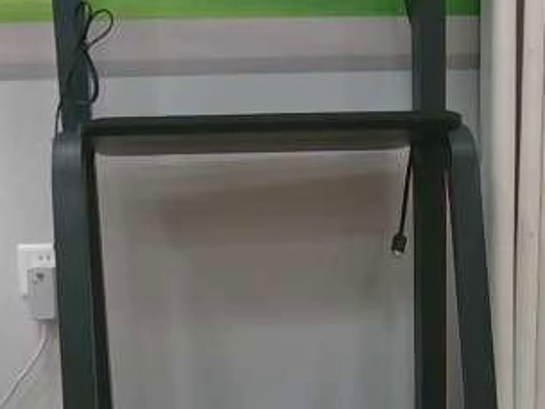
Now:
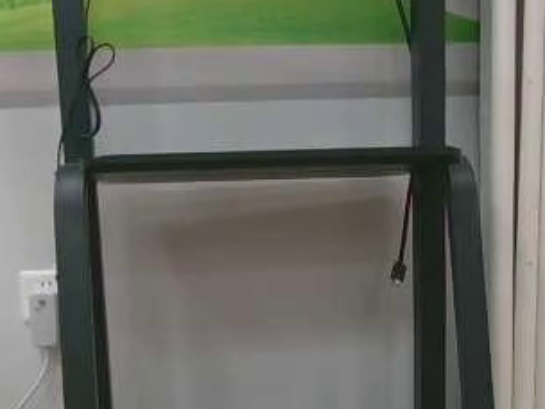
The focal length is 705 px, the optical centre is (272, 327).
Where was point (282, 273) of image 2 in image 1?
[281, 248]
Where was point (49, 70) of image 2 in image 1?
[47, 41]
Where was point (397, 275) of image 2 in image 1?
[397, 246]
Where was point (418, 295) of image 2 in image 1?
[418, 265]
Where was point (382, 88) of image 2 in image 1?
[382, 61]
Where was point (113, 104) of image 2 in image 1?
[112, 76]
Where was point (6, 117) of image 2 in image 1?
[4, 89]
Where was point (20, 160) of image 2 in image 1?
[18, 133]
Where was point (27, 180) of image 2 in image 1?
[25, 153]
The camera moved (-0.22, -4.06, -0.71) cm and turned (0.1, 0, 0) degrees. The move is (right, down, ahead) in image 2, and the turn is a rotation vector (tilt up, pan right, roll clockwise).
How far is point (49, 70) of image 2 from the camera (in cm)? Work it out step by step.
In image 1: (47, 41)
Lens distortion: small
With the camera's turn undone = (47, 41) rotated by (-0.1, 0, 0) degrees = (47, 42)
Disparity in y = 42 - 70 = -28 px
Pixels from centre = 42 - 327 = -285 px
Depth = (focal length · move down - pixels from centre · move ahead) / disparity = (705 · (-4.06) - (-285) · (-0.71)) / (-28) = (-2862.3 - 202.35) / (-28) = -3064.65 / (-28) = 109.5 cm
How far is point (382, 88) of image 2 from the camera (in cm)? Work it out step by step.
In image 1: (382, 61)
Lens distortion: small
With the camera's turn undone = (382, 61) rotated by (-0.1, 0, 0) degrees = (382, 62)
Disparity in y = 62 - 88 = -26 px
Pixels from centre = 62 - 327 = -265 px
Depth = (focal length · move down - pixels from centre · move ahead) / disparity = (705 · (-4.06) - (-265) · (-0.71)) / (-26) = (-2862.3 - 188.15) / (-26) = -3050.45 / (-26) = 117.3 cm
